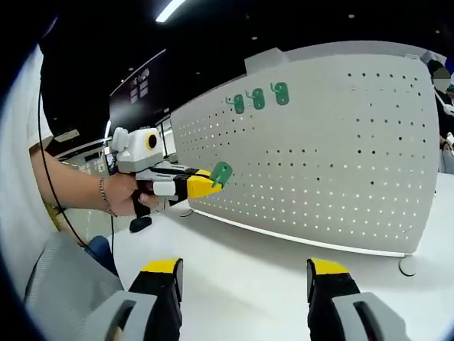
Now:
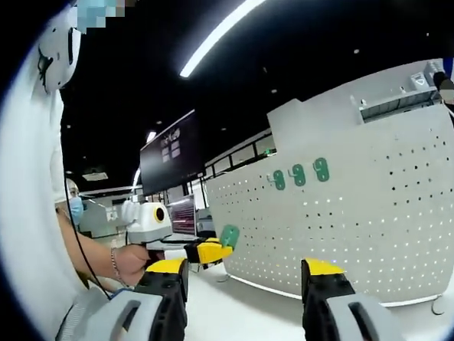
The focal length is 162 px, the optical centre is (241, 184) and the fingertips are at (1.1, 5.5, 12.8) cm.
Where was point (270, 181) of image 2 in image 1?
[230, 103]
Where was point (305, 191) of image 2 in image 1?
[263, 116]
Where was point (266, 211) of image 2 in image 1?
[225, 138]
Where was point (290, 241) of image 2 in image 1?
[250, 177]
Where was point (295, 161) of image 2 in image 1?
[256, 86]
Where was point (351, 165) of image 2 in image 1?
[312, 92]
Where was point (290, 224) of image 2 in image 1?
[249, 158]
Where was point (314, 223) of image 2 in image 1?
[273, 159]
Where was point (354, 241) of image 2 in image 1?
[314, 182]
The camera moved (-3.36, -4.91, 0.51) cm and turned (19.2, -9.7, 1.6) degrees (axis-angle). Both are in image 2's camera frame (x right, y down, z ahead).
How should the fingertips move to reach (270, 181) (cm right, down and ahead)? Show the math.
In image 1: (230, 103)
Lens distortion: too large to triangulate
Estimated depth ≈ 37.2 cm
Right of the camera = (x - centre x) * depth / focal length = (270 - 241) * 37.2 / 162 = 6.7 cm
Down from the camera = (y - centre y) * depth / focal length = (181 - 184) * 37.2 / 162 = -0.7 cm
From the fingertips = (right, down, depth) - fingertips = (6.7, -0.7, 37.2) - (1.1, 5.5, 12.8) = (5.6, -6.2, 24.4) cm
Between the fingers? no
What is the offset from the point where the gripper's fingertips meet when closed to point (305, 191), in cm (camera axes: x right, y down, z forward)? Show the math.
In image 1: (263, 116)
Lens distortion: too large to triangulate
Estimated depth ≈ 30.9 cm
Right of the camera ≈ 12.7 cm
Down from the camera ≈ 1.5 cm
From the fingertips = (right, down, depth) - fingertips = (12.7, 1.5, 30.9) - (1.1, 5.5, 12.8) = (11.6, -4.0, 18.1) cm
Between the fingers? no
